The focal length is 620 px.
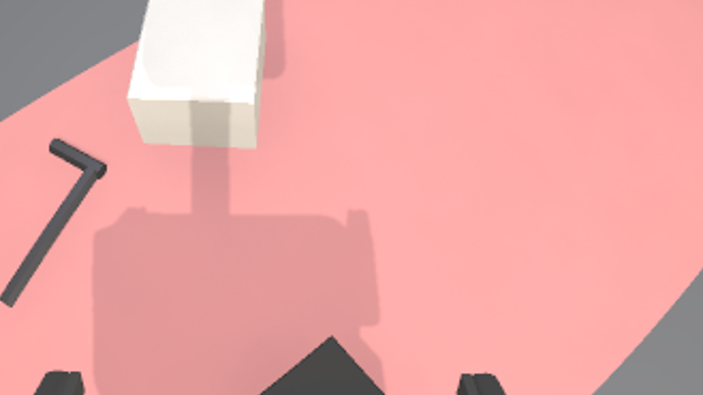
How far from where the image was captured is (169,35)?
242mm

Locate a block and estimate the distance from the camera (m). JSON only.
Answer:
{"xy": [199, 67], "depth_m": 0.237}

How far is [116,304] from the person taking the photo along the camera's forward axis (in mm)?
235

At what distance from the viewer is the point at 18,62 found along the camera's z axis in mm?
276

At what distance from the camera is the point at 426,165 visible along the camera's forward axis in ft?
0.904

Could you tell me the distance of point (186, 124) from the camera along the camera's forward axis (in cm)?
24.9

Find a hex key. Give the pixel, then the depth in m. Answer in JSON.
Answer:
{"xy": [58, 218], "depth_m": 0.239}

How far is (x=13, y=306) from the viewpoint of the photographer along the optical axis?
22.9 centimetres
